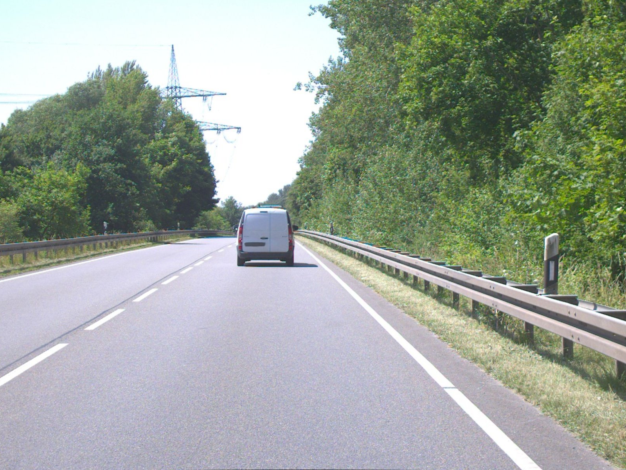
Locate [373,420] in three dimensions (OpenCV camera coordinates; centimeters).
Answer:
(46, 139, 1014)

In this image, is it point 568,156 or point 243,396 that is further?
point 568,156

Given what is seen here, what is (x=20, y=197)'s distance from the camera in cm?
5857

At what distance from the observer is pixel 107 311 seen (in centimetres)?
2074

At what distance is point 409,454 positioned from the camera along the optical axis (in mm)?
8594

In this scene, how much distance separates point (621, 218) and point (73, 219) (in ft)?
136

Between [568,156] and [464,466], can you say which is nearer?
[464,466]

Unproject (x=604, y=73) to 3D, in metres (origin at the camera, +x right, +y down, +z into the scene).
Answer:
(5.39, -2.96, 24.85)

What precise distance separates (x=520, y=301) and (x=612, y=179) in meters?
13.4

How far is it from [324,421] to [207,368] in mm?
3477

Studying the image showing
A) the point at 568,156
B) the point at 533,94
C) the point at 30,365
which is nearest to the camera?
the point at 30,365

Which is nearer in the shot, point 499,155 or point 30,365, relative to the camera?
point 30,365

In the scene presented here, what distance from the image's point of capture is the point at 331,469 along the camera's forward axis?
26.6 feet

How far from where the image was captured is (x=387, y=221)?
51.7m

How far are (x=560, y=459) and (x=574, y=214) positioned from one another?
1729cm

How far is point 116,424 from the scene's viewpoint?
974 centimetres

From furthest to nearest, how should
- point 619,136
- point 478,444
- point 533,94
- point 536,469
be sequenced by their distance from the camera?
point 533,94, point 619,136, point 478,444, point 536,469

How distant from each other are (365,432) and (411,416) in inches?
34.0

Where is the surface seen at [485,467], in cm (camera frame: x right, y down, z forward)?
(106, 141, 824)

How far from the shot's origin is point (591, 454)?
8.64 m

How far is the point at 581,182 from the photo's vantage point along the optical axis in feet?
82.7

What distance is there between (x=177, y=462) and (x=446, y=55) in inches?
1267

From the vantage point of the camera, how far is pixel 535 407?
10646 mm
